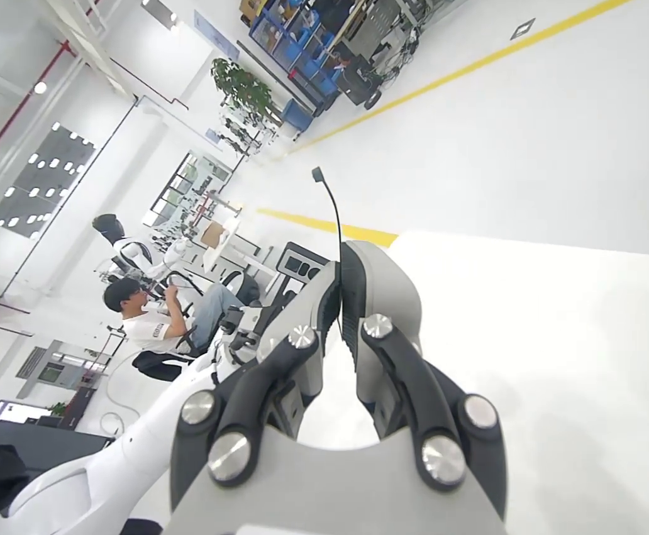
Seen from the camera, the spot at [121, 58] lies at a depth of 18 ft.
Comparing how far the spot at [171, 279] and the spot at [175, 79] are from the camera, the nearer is the spot at [171, 279].
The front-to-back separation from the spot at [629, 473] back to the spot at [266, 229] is 13 ft.
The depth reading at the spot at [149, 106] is 19 ft.
